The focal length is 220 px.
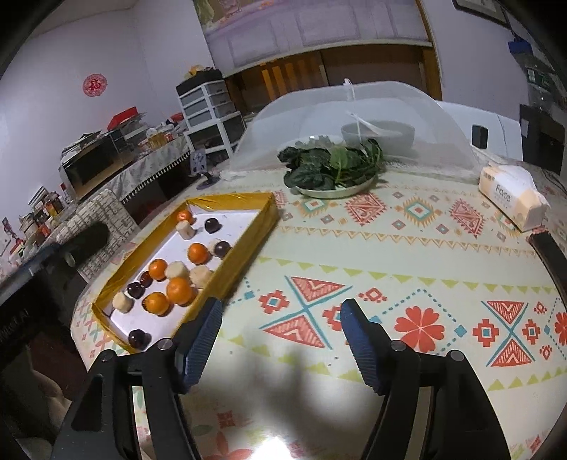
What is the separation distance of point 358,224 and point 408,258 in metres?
0.096

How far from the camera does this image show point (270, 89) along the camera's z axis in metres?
1.390

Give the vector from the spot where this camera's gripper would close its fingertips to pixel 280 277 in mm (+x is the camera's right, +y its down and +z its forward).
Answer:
(0, 5, 142)

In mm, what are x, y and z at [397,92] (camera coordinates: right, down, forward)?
(284, -368, 372)

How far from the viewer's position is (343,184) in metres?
0.383

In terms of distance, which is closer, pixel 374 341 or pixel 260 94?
pixel 374 341

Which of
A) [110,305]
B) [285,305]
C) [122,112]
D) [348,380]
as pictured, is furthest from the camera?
[122,112]

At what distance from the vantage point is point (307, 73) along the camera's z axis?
3.906 feet

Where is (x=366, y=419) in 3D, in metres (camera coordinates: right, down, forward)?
(0.070, 0.143, 0.124)

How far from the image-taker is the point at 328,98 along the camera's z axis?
1.561 feet

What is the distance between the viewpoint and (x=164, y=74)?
53.07 inches

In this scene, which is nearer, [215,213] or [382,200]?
[382,200]

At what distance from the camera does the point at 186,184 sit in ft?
5.711

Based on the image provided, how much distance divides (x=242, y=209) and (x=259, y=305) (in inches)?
8.73

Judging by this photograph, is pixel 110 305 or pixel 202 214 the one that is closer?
pixel 110 305

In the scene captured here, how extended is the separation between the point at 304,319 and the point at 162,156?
1607 millimetres

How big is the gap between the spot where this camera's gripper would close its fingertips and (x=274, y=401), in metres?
0.107

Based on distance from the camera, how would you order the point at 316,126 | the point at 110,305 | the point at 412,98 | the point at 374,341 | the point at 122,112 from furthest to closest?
the point at 122,112 → the point at 316,126 → the point at 412,98 → the point at 110,305 → the point at 374,341

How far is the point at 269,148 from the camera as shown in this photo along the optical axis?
22.52 inches

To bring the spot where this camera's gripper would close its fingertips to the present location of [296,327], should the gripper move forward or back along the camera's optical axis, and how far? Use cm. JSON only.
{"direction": "forward", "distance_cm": 8.4}

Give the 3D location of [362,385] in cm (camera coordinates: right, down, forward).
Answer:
(7.1, 12.1, 14.9)

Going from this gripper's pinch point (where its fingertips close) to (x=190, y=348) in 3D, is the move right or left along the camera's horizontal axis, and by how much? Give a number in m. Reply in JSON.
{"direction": "left", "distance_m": 0.037}

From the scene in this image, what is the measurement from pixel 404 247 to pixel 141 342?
363 mm

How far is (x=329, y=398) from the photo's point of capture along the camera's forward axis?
14.8 cm

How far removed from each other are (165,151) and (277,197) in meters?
1.393

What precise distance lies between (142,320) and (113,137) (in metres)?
1.436

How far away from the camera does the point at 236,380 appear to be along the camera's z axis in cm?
18.1
